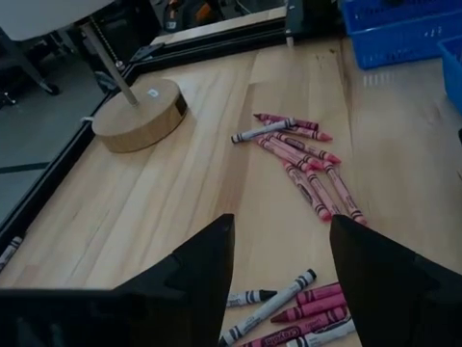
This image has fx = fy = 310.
In the eye-in-hand camera, how far vertically is the silvery-grey crayon at (305,280) from the gripper's approach line? I need it in centimeters.
Down by 9.8 cm

Distance and direction, both horizontal and vertical, from the gripper's aim to the magenta crayon at (295,313)? I need it in centimeters.
Right by 1.6 cm, down by 11.1 cm

Is the magenta crayon at (295,313) still farther away than 16 cm along the line the tool tip is pointing?
No

